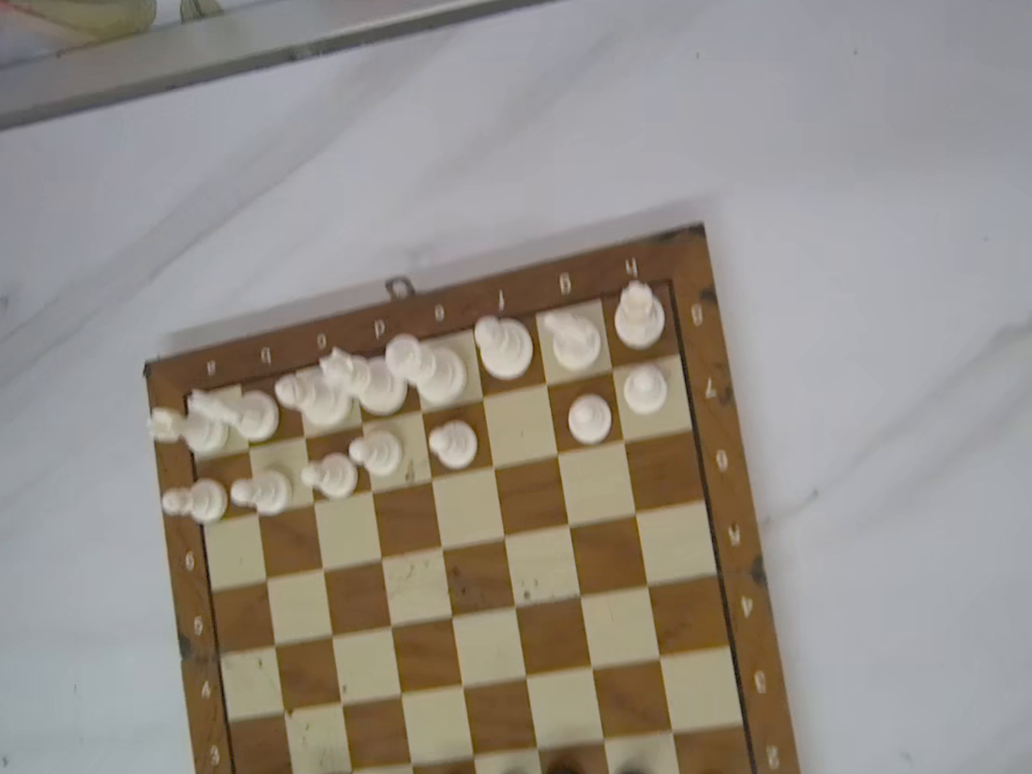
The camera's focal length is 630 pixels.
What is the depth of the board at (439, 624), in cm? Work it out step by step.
True size ~ 23.8 cm
Edges: (182, 664), (765, 574)
Apparent size = sqrt((765 - 182)**2 + (664 - 574)**2) = 590 px
Depth = focal length * true size / apparent size = 630 * 23.8 / 590 = 25.4 cm
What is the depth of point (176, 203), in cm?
28.6
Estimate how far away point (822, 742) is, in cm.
23.5
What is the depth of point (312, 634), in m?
0.254
